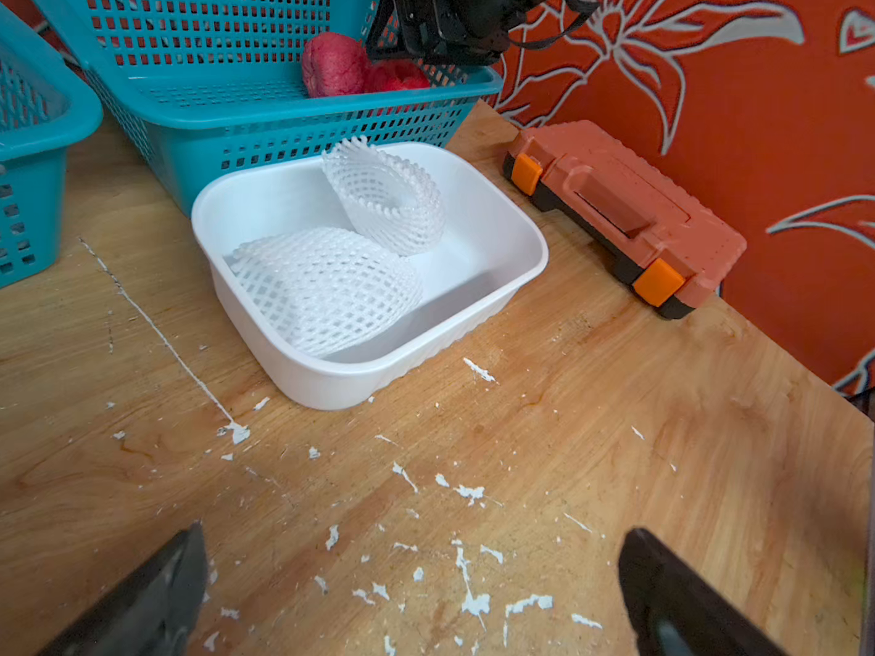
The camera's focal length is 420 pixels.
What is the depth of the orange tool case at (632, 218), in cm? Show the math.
Physical size ≈ 26.0 cm
Edges: (525, 129), (716, 288)
Size in the image = √((716 - 525)² + (288 - 129)²) = 249 px
Depth = focal length · physical size / size in the image = 420 · 26.0 / 249 = 43.9 cm
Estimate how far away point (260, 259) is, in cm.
21.9
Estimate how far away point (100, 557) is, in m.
0.186
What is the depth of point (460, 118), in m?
0.420
